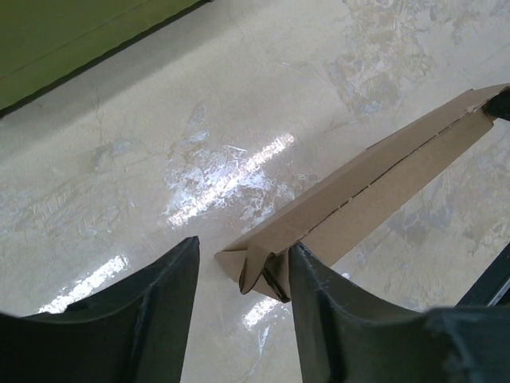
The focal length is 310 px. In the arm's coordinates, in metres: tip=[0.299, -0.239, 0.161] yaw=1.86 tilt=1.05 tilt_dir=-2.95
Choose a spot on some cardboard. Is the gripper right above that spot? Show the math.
Cardboard: at (346, 207)
Where the gripper would land: (223, 251)
Offset right in the picture ≈ 0.058 m
Offset up in the picture ≈ 0.021 m
Picture right, in the arm's axes = (cos(yaw), sin(yaw)) = (cos(1.86), sin(1.86)) = (-0.285, 0.958)
Picture up, in the arm's axes = (-sin(yaw), cos(yaw)) = (-0.958, -0.285)
Move = offset right × picture right + offset up × picture up = 0.058 × (-0.285, 0.958) + 0.021 × (-0.958, -0.285) = (-0.037, 0.050) m
Target = tip + move = (0.299, -0.239) + (-0.037, 0.050) = (0.262, -0.189) m
Length of the move = √((-0.037)² + 0.050²) = 0.062 m
Lined up (within 0.02 m)? 0.062 ≥ 0.02, so no
